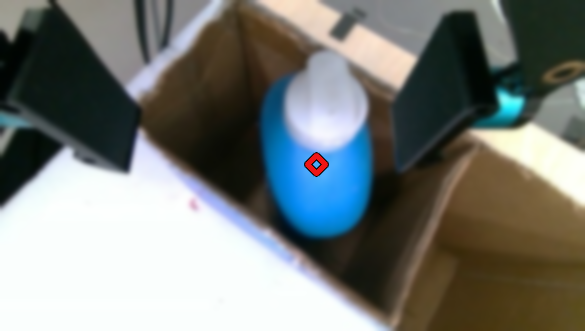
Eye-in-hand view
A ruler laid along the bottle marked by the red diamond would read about 0.084 m.
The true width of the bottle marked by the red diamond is 0.052 m.
